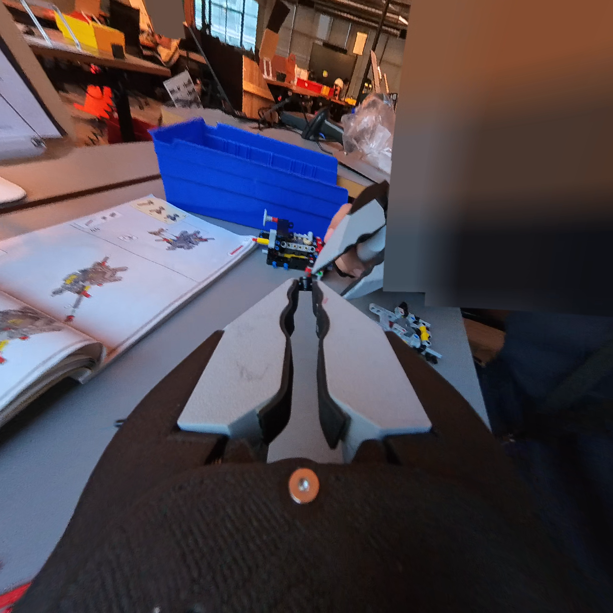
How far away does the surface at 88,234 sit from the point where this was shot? 30.6 centimetres
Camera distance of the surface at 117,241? 31.0 centimetres
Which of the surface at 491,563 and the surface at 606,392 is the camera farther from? the surface at 606,392
